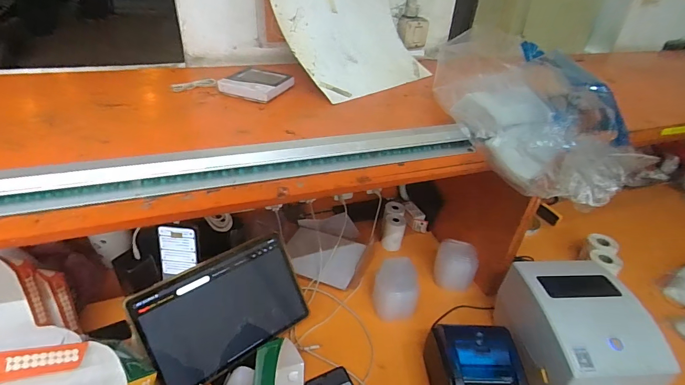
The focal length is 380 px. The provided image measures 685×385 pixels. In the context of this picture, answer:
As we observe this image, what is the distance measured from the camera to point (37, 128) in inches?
19.26

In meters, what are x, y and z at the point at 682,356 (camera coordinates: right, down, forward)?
(0.683, 0.330, 0.758)

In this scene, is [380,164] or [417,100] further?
[417,100]

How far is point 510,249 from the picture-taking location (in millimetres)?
759

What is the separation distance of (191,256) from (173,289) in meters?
0.165

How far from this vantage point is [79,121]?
1.669 feet

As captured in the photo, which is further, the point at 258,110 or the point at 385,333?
the point at 385,333

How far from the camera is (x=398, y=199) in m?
1.067

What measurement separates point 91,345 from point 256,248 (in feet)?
0.860

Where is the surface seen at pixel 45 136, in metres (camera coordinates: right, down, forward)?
(-0.375, -0.071, 0.476)

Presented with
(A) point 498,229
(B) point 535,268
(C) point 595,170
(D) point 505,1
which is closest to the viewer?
(C) point 595,170

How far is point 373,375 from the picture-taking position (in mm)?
655

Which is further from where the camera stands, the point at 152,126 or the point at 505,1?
the point at 505,1

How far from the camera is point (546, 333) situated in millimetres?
573

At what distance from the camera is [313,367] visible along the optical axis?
64.3 cm

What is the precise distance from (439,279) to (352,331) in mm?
236

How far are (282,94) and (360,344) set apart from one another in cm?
47.7

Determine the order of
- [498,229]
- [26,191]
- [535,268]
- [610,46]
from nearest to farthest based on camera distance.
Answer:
[26,191] < [535,268] < [498,229] < [610,46]

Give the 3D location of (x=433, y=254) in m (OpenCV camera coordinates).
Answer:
(0.211, 0.145, 0.879)

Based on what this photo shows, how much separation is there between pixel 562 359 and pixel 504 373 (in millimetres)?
85

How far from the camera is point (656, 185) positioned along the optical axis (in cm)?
121.2

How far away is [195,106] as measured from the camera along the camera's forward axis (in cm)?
56.5

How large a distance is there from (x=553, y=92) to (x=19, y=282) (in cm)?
82.8
